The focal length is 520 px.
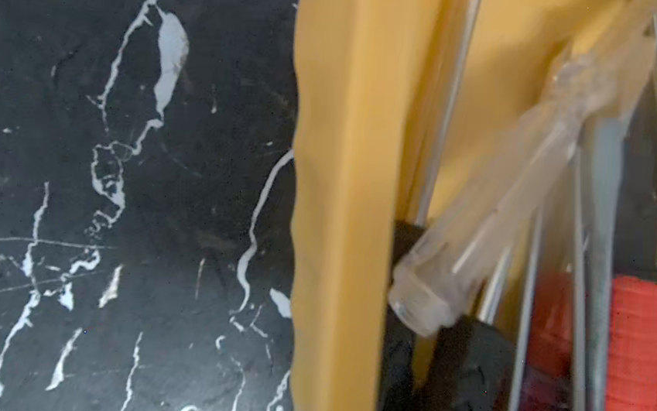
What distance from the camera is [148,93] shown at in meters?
0.15

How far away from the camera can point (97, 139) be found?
0.487 feet

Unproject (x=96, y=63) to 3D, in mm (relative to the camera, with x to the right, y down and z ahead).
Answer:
(-66, -38, 146)

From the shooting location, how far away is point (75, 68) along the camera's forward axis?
146 mm

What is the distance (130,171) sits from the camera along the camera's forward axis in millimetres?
150

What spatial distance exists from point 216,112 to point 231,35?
0.071 feet

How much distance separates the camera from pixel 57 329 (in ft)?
0.50

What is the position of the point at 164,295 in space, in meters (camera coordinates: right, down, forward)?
(-0.048, 0.024, 0.155)

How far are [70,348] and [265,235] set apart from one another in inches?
2.48

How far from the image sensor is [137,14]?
0.479 feet

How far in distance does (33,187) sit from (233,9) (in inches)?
2.91

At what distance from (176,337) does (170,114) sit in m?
0.06

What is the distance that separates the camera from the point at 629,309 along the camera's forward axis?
137 mm

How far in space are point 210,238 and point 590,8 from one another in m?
0.12

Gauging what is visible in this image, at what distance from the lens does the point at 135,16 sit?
146 mm

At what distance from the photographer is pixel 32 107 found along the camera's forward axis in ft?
0.48

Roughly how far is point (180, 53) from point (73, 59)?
0.03 metres

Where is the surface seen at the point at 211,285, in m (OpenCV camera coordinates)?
(-0.035, 0.022, 0.156)
